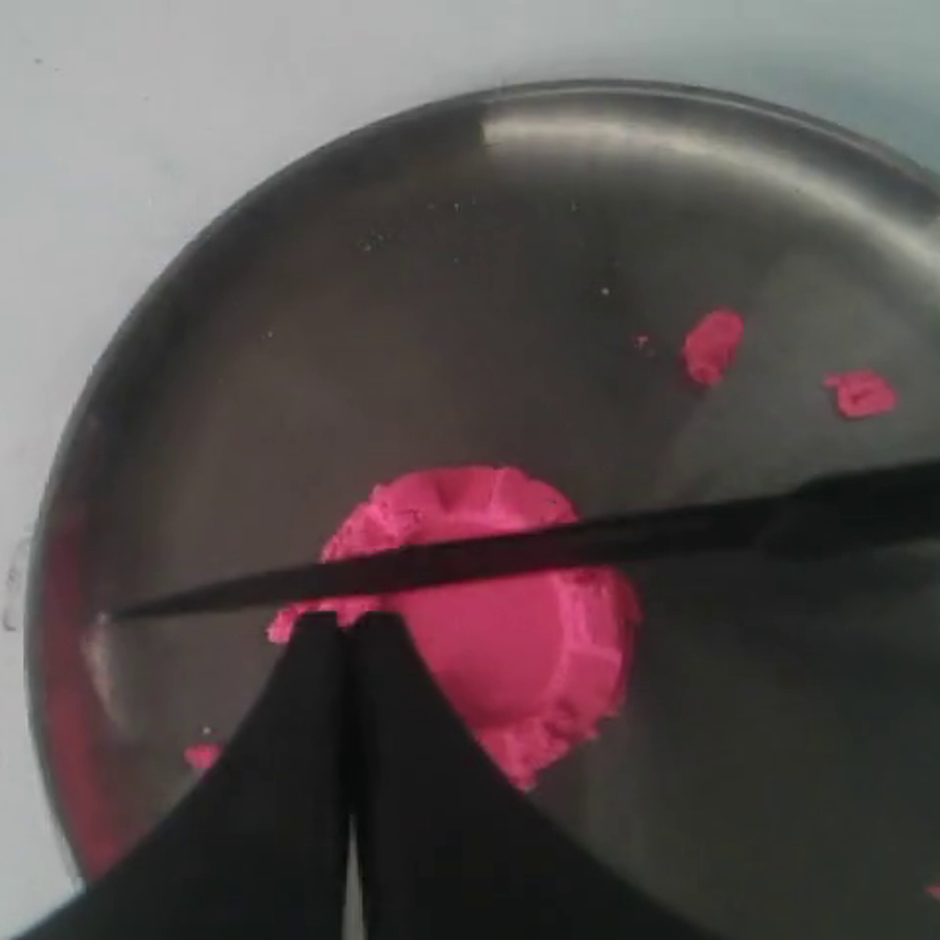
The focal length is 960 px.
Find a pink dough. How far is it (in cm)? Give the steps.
Position in the image: (713, 341)
Opposite edges: (693, 380), (728, 310)
Size in pixels = √((728 - 693)² + (380 - 310)²) = 78 px
True size ≈ 2.1 cm
Depth = focal length × true size / size in pixels = 960 × 2.1 / 78 = 25.8 cm
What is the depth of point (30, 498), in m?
0.245
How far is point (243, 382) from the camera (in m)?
0.246
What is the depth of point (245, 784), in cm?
7.9
